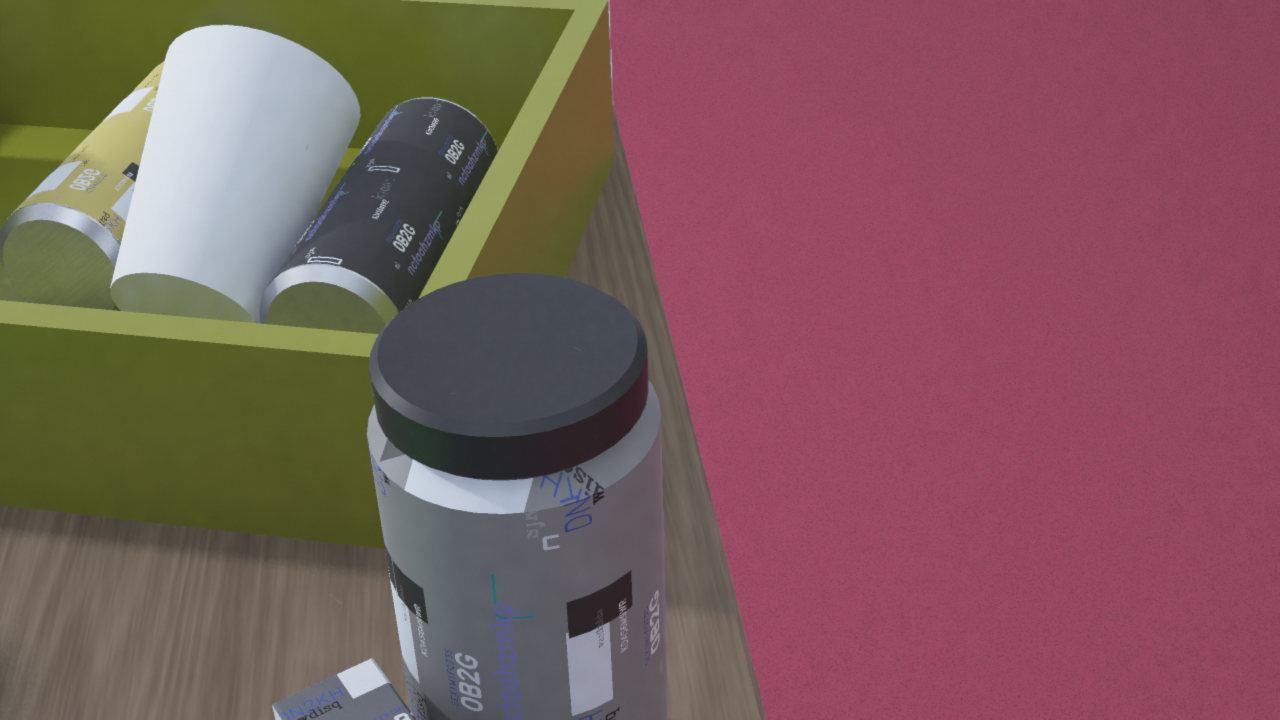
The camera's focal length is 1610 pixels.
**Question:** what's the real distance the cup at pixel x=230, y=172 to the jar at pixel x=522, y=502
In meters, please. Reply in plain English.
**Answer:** The Euclidean distance from the cup at pixel x=230, y=172 to the jar at pixel x=522, y=502 measures 0.267 meters.

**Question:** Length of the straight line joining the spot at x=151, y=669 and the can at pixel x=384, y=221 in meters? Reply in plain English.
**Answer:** Taking depth into account, the spot at x=151, y=669 and the can at pixel x=384, y=221 are 0.178 meters apart.

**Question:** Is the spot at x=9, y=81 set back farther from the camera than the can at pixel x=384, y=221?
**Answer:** Yes.

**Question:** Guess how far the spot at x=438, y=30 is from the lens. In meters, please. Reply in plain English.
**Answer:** The estimated depth of the spot at x=438, y=30 from the camera is 0.677 meters.

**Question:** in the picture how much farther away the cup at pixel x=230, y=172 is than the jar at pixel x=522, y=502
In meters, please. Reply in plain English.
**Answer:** Compared with the jar at pixel x=522, y=502, the cup at pixel x=230, y=172 is farther from the lens by 0.222 meters.

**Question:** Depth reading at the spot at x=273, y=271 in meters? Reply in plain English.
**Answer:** The spot at x=273, y=271 has a depth from the camera of 0.561 meters.

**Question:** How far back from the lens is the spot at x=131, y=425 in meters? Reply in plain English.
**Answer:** The distance from the camera to the spot at x=131, y=425 is 0.496 meters.

